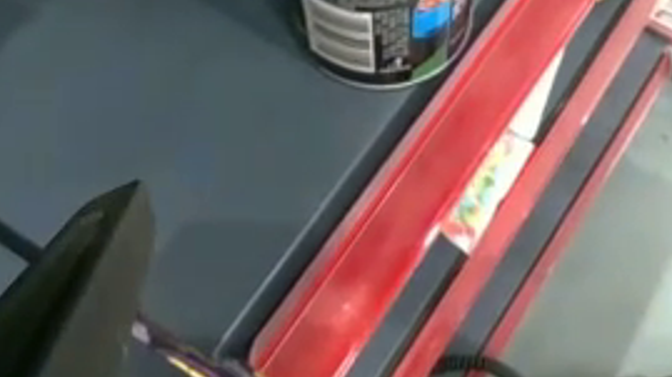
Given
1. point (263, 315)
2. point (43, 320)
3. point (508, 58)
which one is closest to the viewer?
point (43, 320)

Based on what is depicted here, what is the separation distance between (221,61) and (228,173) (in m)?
0.046

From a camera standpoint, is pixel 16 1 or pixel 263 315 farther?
pixel 16 1

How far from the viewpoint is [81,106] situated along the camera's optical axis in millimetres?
298

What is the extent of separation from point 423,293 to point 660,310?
66.1 centimetres

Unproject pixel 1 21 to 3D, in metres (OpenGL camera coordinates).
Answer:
(-0.121, 0.060, -0.317)

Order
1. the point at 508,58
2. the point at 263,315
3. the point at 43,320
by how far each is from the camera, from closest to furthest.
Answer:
1. the point at 43,320
2. the point at 263,315
3. the point at 508,58

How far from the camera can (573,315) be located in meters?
1.179

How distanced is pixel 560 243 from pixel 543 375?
0.192 metres

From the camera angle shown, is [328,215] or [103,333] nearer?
[103,333]

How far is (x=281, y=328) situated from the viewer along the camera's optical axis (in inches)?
10.11

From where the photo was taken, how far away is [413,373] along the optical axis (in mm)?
687

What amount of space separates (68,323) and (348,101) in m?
0.207

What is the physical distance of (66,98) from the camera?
0.300 metres

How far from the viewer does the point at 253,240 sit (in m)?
0.270

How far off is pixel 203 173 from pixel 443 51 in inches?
3.72

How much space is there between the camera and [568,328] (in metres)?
1.169

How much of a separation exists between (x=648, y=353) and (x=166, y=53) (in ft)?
3.423

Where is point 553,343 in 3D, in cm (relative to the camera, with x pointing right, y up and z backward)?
(31.6, -22.7, -115.9)

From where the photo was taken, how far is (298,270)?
10.59 inches

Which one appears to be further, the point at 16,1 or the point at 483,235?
the point at 483,235

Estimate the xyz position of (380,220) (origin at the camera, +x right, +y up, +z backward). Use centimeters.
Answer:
(1.6, -1.2, -28.1)

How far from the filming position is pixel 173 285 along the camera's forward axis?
26.5 cm
